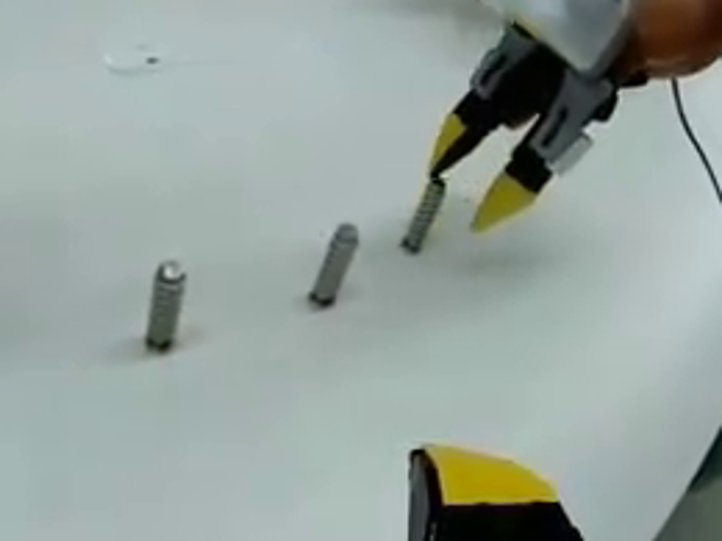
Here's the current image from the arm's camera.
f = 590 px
[request] Which one is more distant from the lens: point (234, 129) or point (459, 301)?
[reply] point (234, 129)
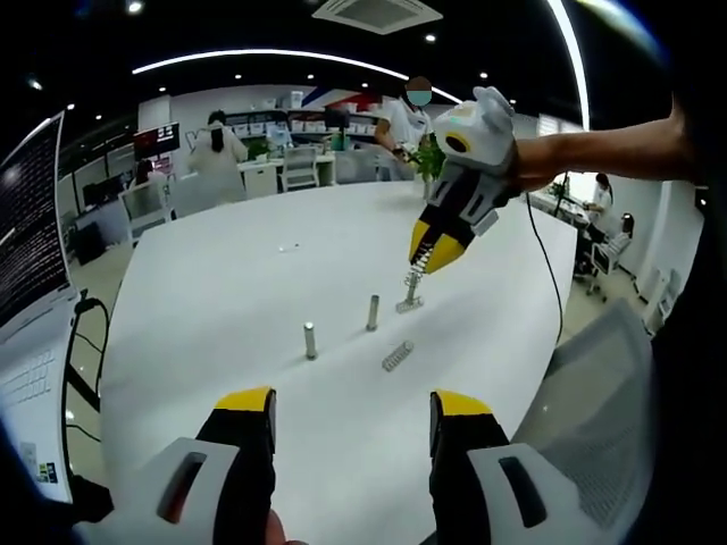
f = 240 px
[request] Which one is more distant from the lens: point (262, 370) or point (247, 168)?
[reply] point (247, 168)
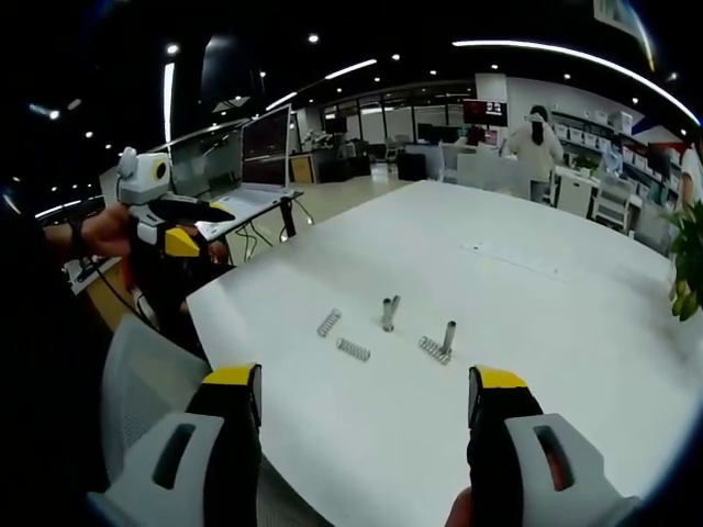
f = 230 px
[request] Which one is more distant from the lens: point (358, 225) or point (214, 236)?
[reply] point (358, 225)
